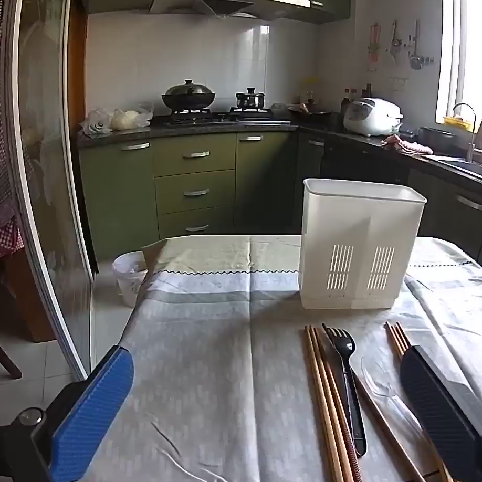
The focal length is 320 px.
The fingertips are 6.5 in off the table.
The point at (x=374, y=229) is 4.7 in above the table.
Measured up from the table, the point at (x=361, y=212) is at 5.5 in.
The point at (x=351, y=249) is 3.7 in above the table.
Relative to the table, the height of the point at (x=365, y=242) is 4.0 in.
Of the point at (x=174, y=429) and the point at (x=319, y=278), the point at (x=174, y=429) is lower.
